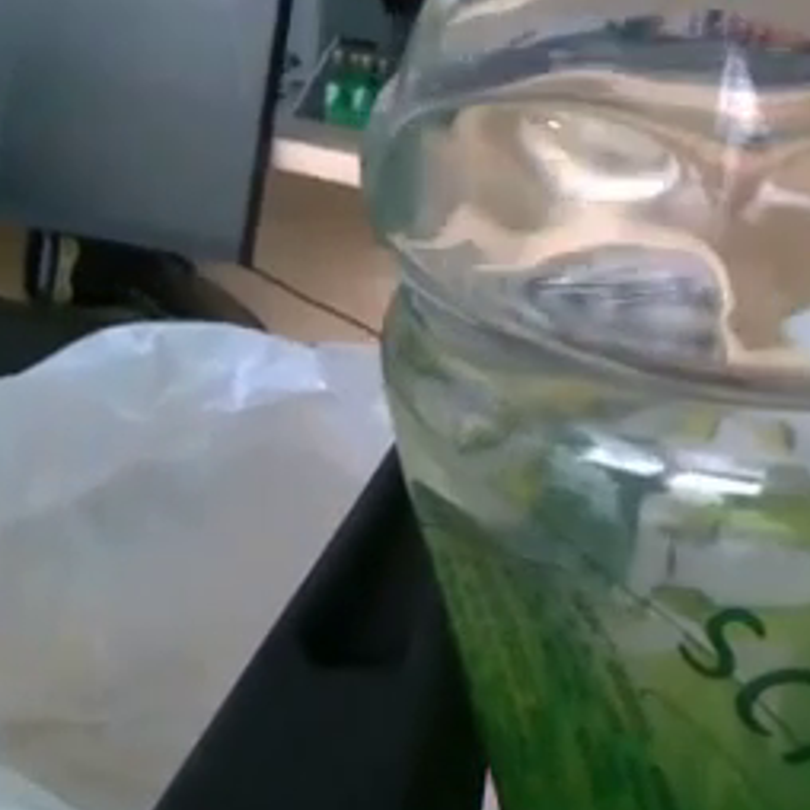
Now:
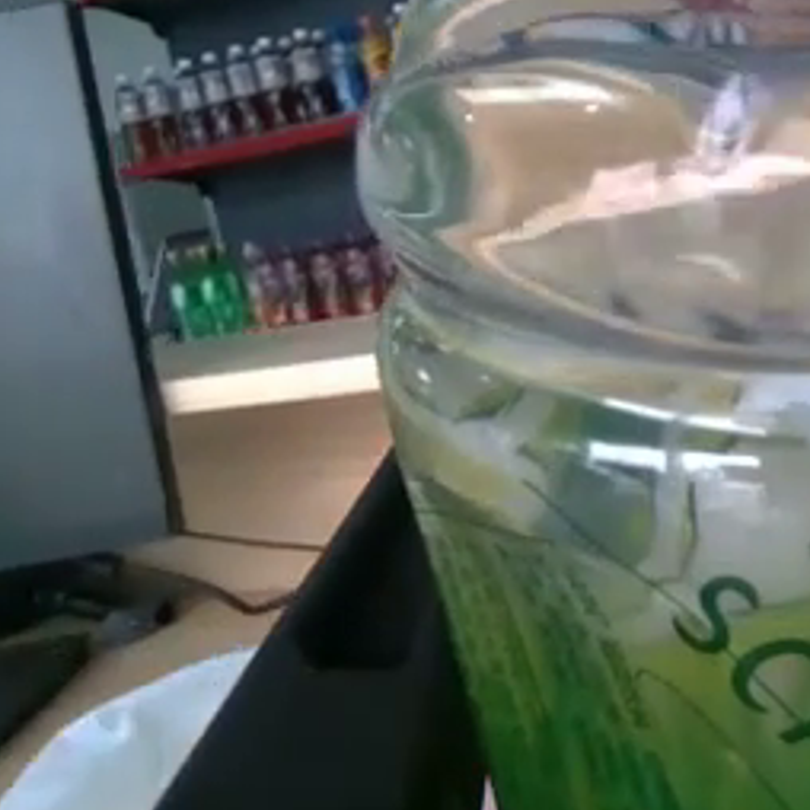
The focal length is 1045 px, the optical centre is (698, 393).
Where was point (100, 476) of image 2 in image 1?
[200, 195]
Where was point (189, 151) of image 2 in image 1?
out of view
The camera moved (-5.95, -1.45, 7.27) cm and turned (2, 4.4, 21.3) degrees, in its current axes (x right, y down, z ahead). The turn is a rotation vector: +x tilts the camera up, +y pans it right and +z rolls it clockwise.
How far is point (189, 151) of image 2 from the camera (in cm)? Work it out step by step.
Match in image 1: out of view, so can't triangulate
Estimated depth ≈ 205.7 cm
